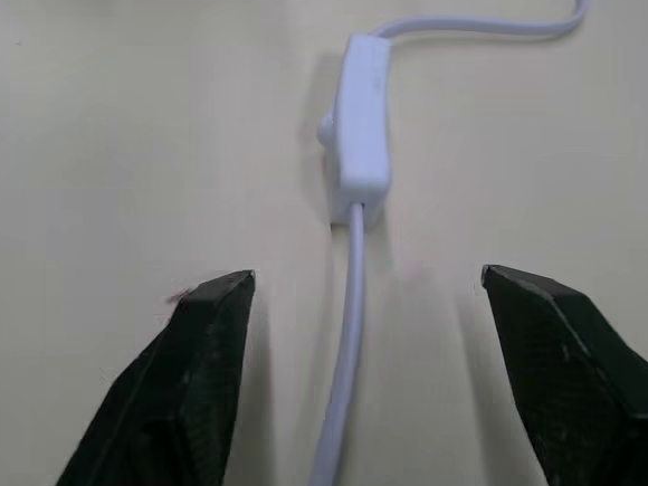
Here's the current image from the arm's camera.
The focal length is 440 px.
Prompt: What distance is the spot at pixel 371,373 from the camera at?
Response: 12.1 cm

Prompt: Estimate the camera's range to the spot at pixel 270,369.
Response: 11.7 cm

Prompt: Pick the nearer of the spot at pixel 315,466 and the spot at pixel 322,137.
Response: the spot at pixel 315,466

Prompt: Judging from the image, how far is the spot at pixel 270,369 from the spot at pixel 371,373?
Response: 2.8 cm

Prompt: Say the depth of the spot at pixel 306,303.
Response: 12.7 cm

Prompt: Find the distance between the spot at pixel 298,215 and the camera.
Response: 13.9 cm

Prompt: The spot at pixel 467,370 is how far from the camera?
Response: 12.7 cm

